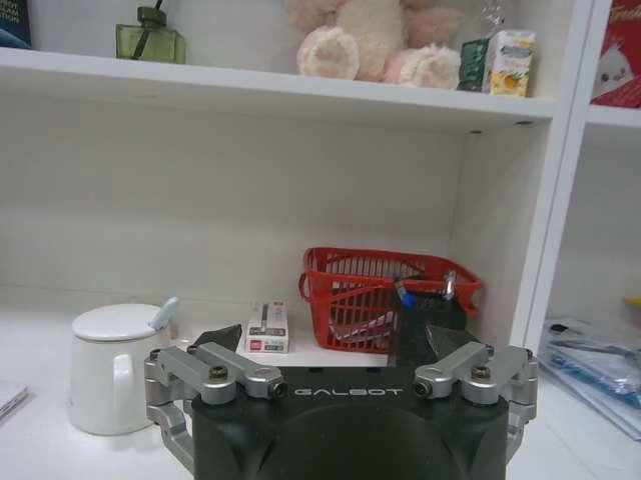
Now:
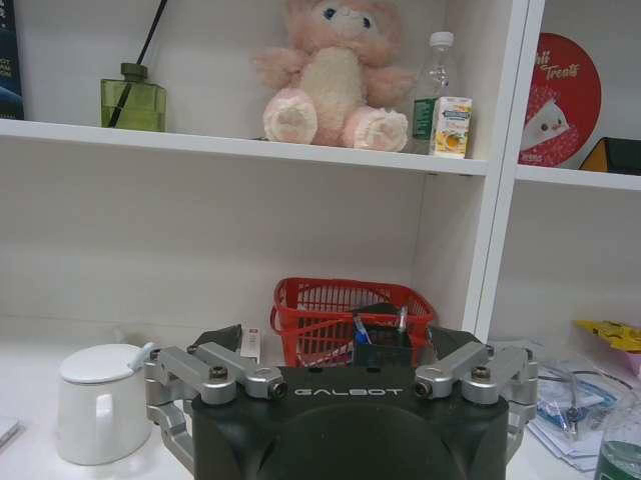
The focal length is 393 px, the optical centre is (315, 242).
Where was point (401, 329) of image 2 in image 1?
[448, 295]
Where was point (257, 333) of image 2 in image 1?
[283, 306]
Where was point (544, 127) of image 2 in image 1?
[605, 77]
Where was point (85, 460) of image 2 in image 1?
[101, 429]
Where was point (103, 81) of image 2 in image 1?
[119, 27]
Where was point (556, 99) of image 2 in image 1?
[620, 45]
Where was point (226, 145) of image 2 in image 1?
[259, 80]
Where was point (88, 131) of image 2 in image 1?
[104, 63]
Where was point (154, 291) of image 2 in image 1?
[172, 261]
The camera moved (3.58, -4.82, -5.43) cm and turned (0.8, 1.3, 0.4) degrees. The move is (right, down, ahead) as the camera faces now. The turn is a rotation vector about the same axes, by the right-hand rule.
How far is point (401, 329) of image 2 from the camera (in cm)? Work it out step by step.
In image 1: (448, 295)
Lens distortion: small
With the camera's turn undone = (448, 295) rotated by (-0.8, -1.3, -0.4) degrees = (439, 299)
Disparity in x = 439 - 401 = 38 px
Pixels from centre = 439 - 315 = 124 px
Depth = (focal length * move right - pixels from centre * move ahead) / disparity = (393 * 3.58 - 124 * (-5.43)) / 38 = (1406.94 - (-673.32)) / 38 = 2080.26 / 38 = 54.7 cm
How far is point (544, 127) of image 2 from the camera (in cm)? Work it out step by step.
In image 1: (605, 77)
Lens distortion: small
With the camera's turn undone = (605, 77) rotated by (-0.8, -1.3, -0.4) degrees = (589, 84)
Disparity in x = 589 - 544 = 45 px
Pixels from centre = 589 - 315 = 274 px
Depth = (focal length * move right - pixels from centre * move ahead) / disparity = (393 * 3.58 - 274 * (-5.43)) / 45 = (1406.94 - (-1487.82)) / 45 = 2894.76 / 45 = 64.3 cm
